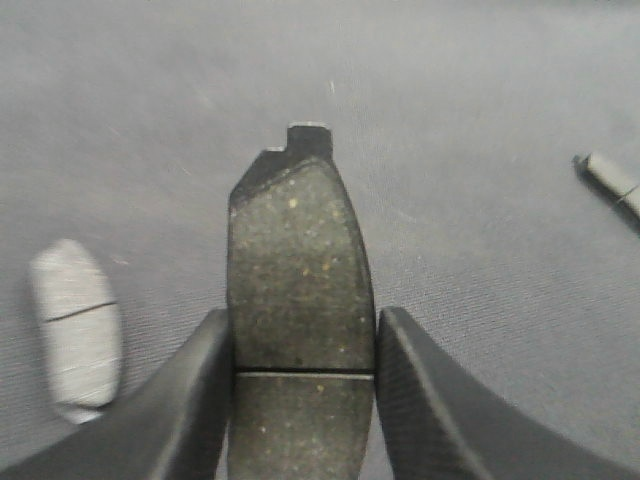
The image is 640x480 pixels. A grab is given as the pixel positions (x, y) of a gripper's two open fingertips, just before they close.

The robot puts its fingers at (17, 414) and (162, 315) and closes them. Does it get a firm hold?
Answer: Yes

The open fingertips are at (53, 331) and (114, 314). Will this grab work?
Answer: No

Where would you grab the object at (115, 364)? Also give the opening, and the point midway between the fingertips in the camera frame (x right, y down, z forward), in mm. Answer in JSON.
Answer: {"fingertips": [[25, 339], [139, 307]], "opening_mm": 59, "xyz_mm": [-125, 58, 282]}

